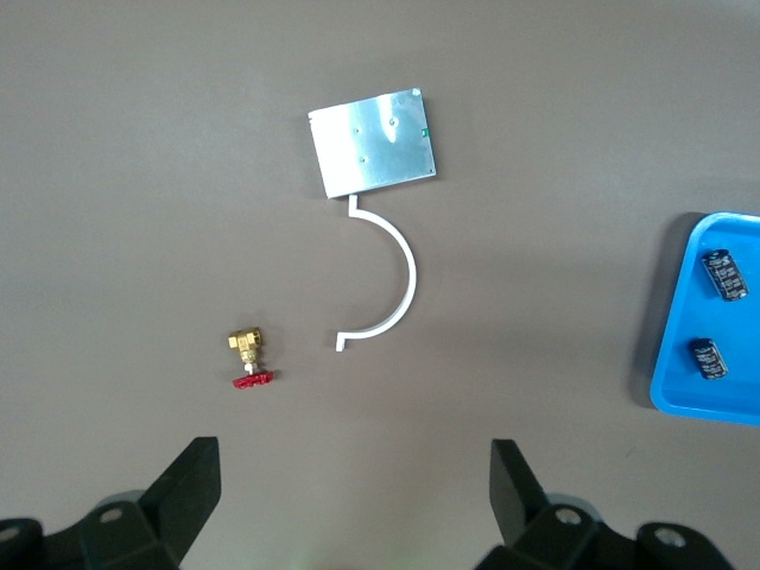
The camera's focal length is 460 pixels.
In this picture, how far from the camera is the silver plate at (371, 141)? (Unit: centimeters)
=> About 52.5 cm.
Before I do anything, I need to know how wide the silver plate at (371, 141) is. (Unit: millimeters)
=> About 130 mm.
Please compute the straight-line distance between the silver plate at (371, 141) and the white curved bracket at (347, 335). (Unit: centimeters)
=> About 23.7 cm.
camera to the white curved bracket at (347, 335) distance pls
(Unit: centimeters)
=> About 58.6 cm.
